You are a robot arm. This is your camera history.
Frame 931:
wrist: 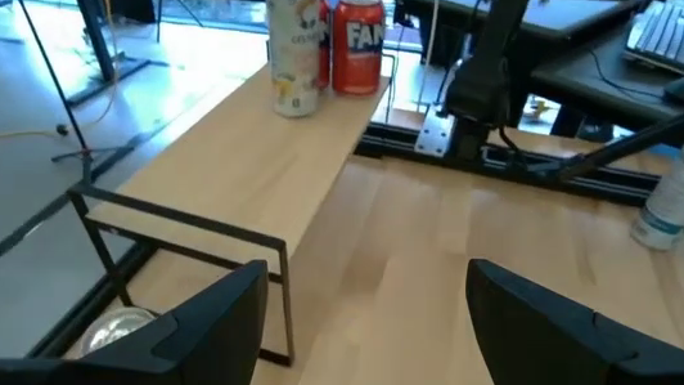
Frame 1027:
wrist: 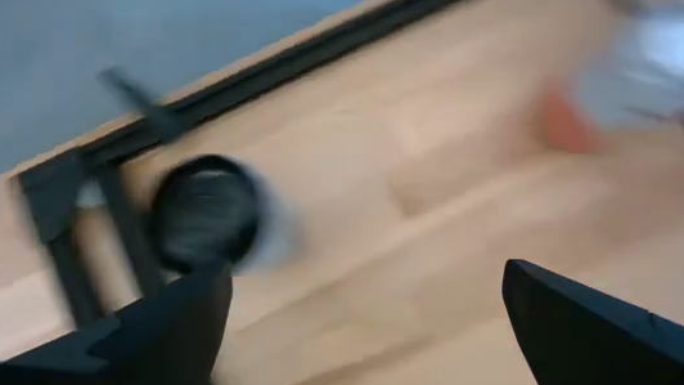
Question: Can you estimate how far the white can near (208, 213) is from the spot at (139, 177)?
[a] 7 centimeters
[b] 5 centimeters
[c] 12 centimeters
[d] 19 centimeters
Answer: d

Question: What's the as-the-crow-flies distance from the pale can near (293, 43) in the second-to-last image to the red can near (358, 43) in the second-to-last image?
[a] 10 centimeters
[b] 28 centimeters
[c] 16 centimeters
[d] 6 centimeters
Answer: a

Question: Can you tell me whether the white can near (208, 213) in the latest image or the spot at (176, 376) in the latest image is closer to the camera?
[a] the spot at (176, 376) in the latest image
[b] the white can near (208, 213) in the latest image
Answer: a

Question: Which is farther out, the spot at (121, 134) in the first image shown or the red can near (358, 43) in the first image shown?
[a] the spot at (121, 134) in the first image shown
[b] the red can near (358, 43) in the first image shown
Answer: a

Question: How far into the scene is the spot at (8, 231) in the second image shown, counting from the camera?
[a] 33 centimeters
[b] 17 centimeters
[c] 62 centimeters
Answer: a

